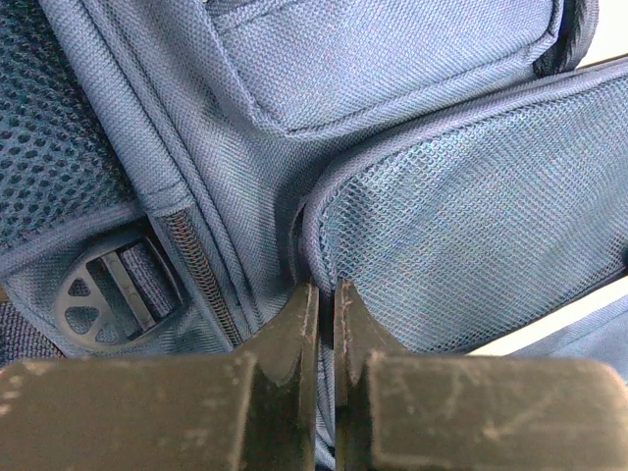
The spot at <314, 235> has a depth from the camera of 11.3 cm.
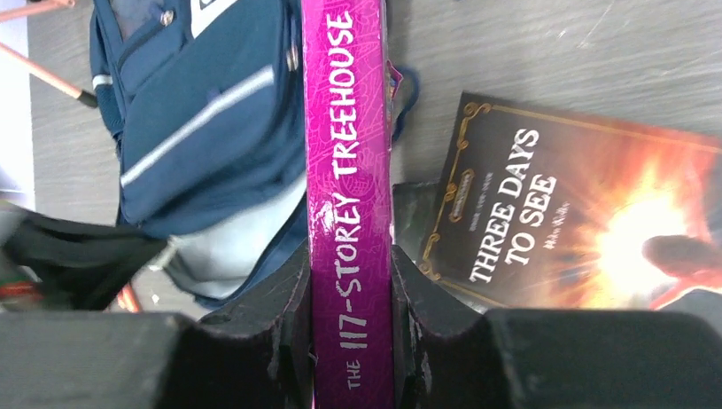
The spot at <76, 74> has a depth from the camera of 58.2 cm.
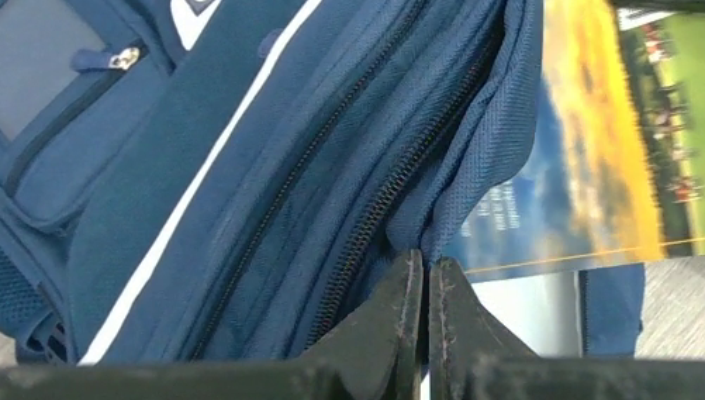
The spot at <698, 100> has a depth from the camera of 21.2 cm.
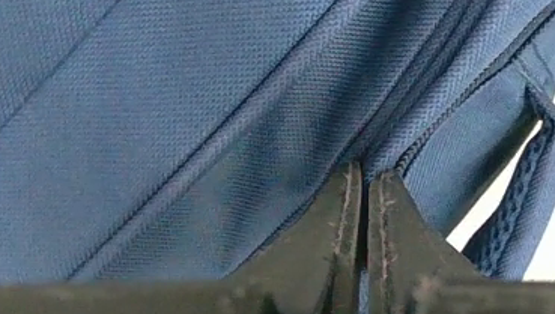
The spot at <306, 172> has a depth from the camera of 15.4 cm.
